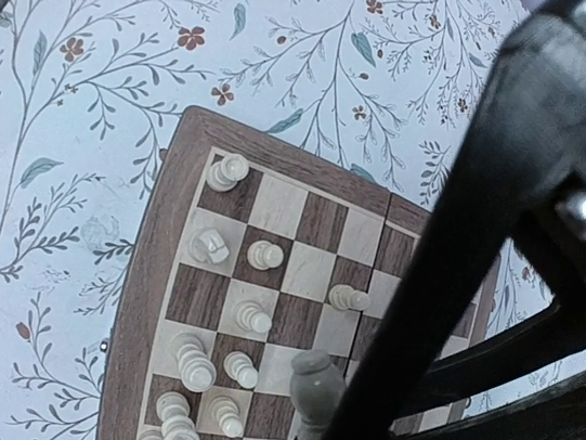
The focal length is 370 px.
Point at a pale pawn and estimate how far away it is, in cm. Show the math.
Position in the image: (264, 255)
Endpoints: (247, 255), (283, 255)
Size in the image = 283 - 247 = 36 px
Real size ≈ 2.0 cm
Distance = focal length * real size / size in the image = 370 * 2.0 / 36 = 20.6 cm
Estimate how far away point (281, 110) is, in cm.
23.1
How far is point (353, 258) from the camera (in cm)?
23.3
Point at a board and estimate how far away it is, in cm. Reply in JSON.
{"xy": [343, 230], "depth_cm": 22.9}
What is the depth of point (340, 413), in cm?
6.3
